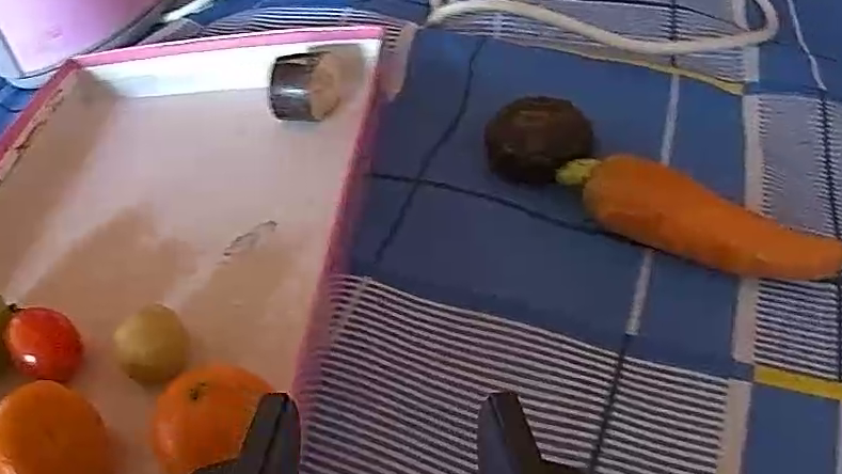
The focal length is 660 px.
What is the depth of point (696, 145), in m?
0.26
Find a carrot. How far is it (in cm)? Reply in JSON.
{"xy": [710, 221], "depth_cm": 20.9}
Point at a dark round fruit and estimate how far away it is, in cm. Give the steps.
Location: (536, 135)
Edge pixels: (482, 141), (596, 141)
Size in pixels = 596 - 482 = 114 px
Physical size ~ 4.6 cm
Distance from the camera = focal length * physical size / size in pixels = 660 * 4.6 / 114 = 26.6 cm
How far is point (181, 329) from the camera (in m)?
0.21
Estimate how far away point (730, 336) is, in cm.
19.8
